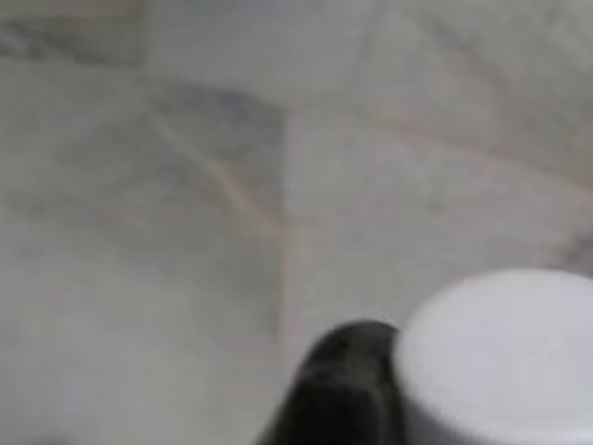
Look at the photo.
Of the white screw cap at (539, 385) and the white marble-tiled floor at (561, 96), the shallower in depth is the white screw cap.
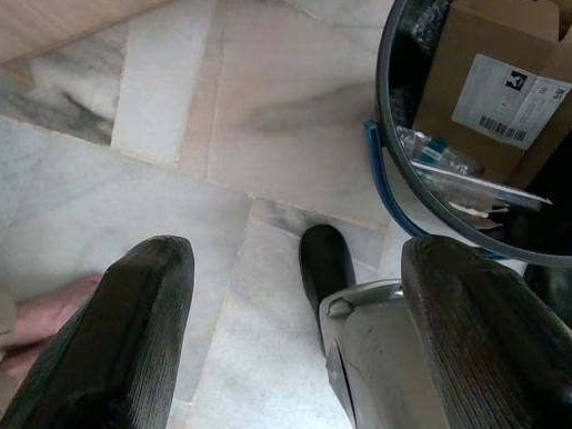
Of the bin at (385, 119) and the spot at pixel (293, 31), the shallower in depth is the bin at (385, 119).
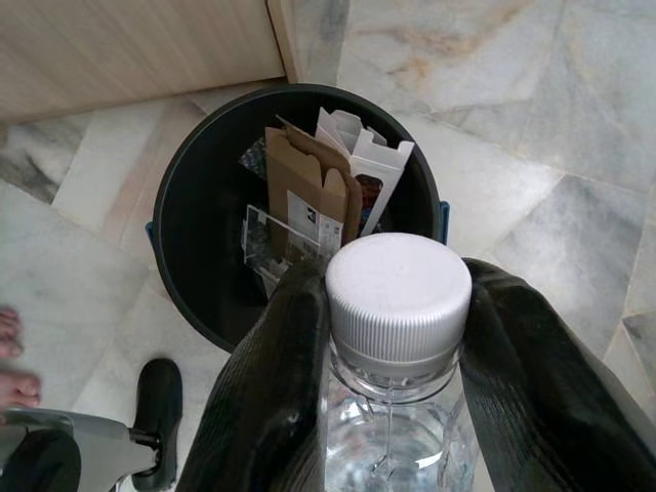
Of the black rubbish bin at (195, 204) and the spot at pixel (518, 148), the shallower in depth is the black rubbish bin at (195, 204).
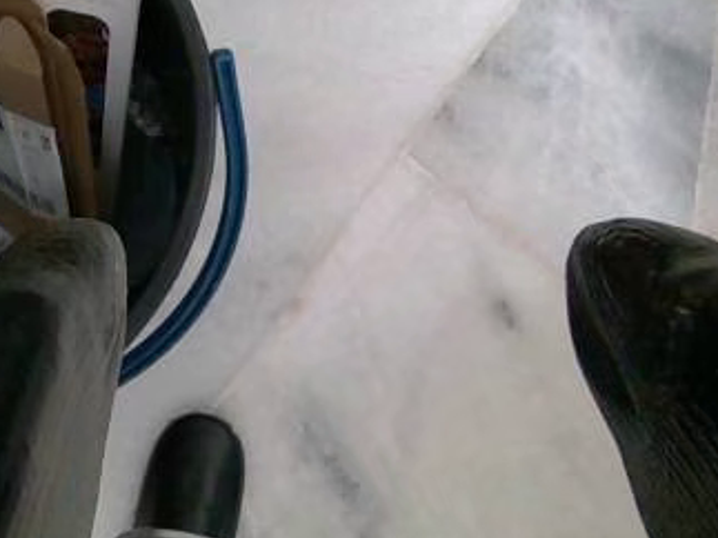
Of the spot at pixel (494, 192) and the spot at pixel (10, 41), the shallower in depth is the spot at pixel (10, 41).
